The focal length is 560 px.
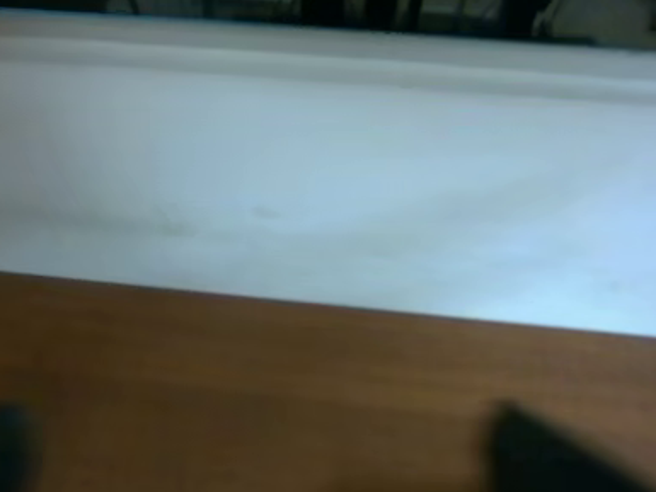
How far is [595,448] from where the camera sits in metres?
0.709

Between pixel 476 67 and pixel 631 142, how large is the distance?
189 mm

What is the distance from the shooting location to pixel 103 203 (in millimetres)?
679

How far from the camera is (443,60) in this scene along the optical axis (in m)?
0.535

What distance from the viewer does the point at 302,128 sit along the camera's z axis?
0.590 meters

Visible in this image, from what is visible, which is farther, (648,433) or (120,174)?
(648,433)

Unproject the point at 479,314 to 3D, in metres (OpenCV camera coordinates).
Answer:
(0.212, 0.096, 0.817)

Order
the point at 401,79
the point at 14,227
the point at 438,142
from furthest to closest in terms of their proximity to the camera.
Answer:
1. the point at 14,227
2. the point at 438,142
3. the point at 401,79

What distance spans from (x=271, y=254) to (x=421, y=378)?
0.255 m

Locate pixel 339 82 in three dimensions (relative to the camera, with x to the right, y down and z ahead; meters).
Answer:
(0.011, -0.162, 0.549)

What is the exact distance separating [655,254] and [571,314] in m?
0.140

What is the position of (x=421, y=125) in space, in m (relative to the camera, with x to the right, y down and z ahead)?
(0.095, -0.126, 0.586)

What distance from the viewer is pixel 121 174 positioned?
0.644 m

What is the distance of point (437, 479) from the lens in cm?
65.8

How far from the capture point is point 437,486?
2.144 feet

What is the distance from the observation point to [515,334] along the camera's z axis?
32.05 inches

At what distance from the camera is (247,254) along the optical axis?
74.2 cm

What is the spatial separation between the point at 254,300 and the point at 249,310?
2.1 cm

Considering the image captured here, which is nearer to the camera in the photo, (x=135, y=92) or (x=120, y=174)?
(x=135, y=92)

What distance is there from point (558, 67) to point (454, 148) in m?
0.124

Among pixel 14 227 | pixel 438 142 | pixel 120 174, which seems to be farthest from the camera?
pixel 14 227

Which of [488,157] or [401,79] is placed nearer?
[401,79]

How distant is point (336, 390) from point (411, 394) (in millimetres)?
96
